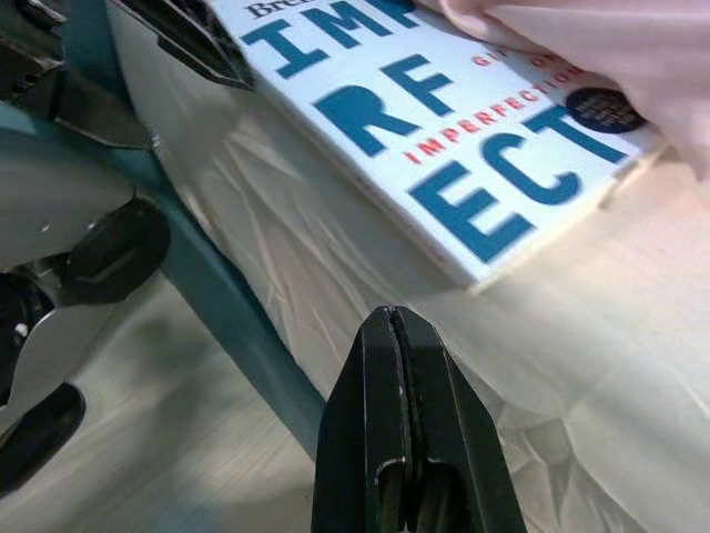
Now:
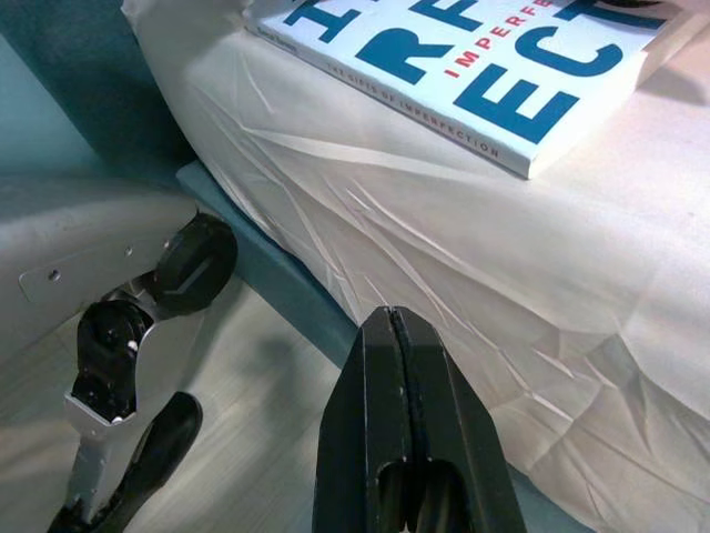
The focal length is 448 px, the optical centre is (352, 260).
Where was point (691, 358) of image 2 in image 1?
[622, 452]
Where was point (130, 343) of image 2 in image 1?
[18, 326]
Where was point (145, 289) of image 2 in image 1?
[52, 269]
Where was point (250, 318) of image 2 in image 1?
[161, 312]
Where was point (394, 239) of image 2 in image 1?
[353, 278]
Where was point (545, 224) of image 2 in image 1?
[515, 303]
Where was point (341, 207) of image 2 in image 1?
[302, 232]
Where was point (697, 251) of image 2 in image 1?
[646, 358]
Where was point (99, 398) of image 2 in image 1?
out of view
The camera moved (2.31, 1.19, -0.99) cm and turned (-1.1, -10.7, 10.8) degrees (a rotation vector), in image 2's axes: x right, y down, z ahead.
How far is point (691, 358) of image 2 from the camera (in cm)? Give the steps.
Same point in image 1: (622, 452)
Lens distortion: small
Corrected for the turn = (622, 452) rotated by (1.1, 10.7, -10.8) degrees = (787, 401)
Disparity in x = 787 - 691 = 96 px
Pixels from centre = 787 - 352 = 435 px
Depth = (focal length × move right - pixels from centre × move ahead) / disparity = (448 × 2.31 - 435 × (-0.99)) / 96 = (1034.88 - (-430.65)) / 96 = 1465.53 / 96 = 15.3 cm
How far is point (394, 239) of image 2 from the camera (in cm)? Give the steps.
Same point in image 1: (353, 278)
Lens distortion: small
Corrected for the turn = (353, 278) rotated by (1.1, 10.7, -10.8) degrees = (440, 261)
Disparity in x = 440 - 394 = 46 px
Pixels from centre = 440 - 352 = 88 px
Depth = (focal length × move right - pixels from centre × move ahead) / disparity = (448 × 2.31 - 88 × (-0.99)) / 46 = (1034.88 - (-87.12)) / 46 = 1122 / 46 = 24.4 cm
